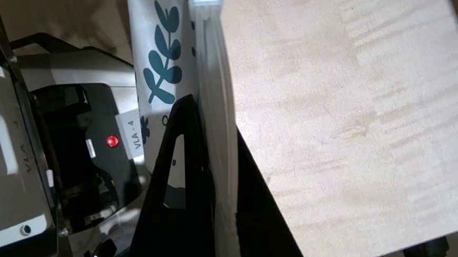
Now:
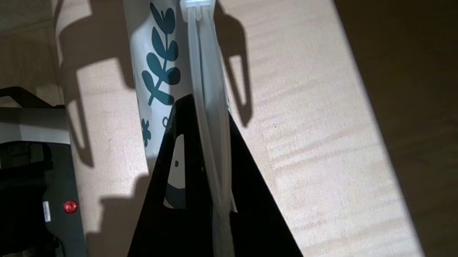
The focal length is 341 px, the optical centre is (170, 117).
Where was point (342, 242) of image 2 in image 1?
[418, 107]
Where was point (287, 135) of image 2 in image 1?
[363, 16]
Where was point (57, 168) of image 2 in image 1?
[94, 108]
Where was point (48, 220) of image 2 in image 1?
[93, 156]
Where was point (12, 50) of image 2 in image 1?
out of view
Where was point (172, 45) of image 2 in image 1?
moved
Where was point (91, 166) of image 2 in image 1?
hidden
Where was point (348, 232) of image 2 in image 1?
[424, 98]
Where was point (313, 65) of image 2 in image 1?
out of view
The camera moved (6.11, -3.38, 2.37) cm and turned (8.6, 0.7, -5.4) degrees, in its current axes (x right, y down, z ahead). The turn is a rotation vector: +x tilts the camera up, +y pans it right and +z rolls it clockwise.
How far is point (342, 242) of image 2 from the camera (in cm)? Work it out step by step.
In image 1: (418, 107)
Lens distortion: small
With the camera's turn undone = (418, 107) rotated by (-8.6, -0.7, 5.4) degrees = (412, 182)
Disparity in x = 412 - 342 = 70 px
Pixels from centre = 412 - 170 = 242 px
Depth = (focal length * move right - pixels from centre * move ahead) / disparity = (341 * 6.11 - 242 * 2.37) / 70 = (2083.51 - 573.54) / 70 = 1509.97 / 70 = 21.6 cm
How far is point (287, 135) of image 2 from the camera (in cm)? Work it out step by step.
In image 1: (363, 16)
Lens distortion: small
With the camera's turn undone = (363, 16) rotated by (-8.6, -0.7, 5.4) degrees = (358, 88)
Disparity in x = 358 - 287 = 71 px
Pixels from centre = 358 - 170 = 188 px
Depth = (focal length * move right - pixels from centre * move ahead) / disparity = (341 * 6.11 - 188 * 2.37) / 71 = (2083.51 - 445.56) / 71 = 1637.95 / 71 = 23.1 cm
